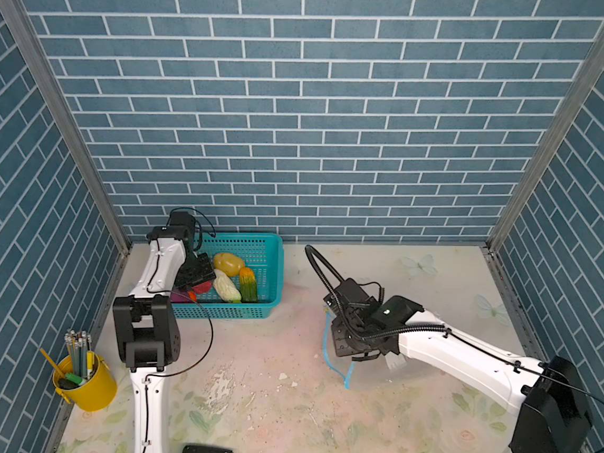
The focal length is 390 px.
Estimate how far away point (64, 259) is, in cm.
95.7
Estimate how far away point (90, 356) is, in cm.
84.6
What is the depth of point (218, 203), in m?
1.15
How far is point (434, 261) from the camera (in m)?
1.21
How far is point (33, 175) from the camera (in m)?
0.85
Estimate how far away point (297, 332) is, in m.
1.03
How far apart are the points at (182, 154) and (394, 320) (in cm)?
74.0
